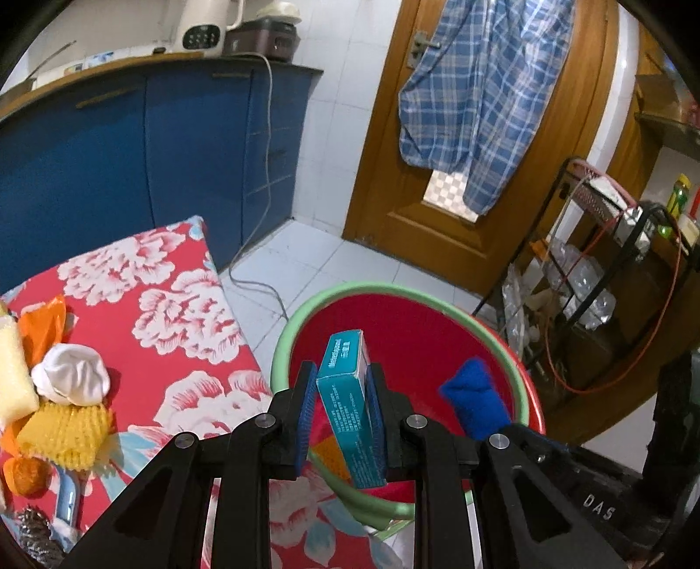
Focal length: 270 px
the surface at (267, 282) depth:
102.3 cm
the wooden door at pixel (437, 197) depth:
103.6 cm
3D dist the red floral cloth at pixel (174, 315) to the teal cardboard box at pixel (350, 402):
17.8 cm
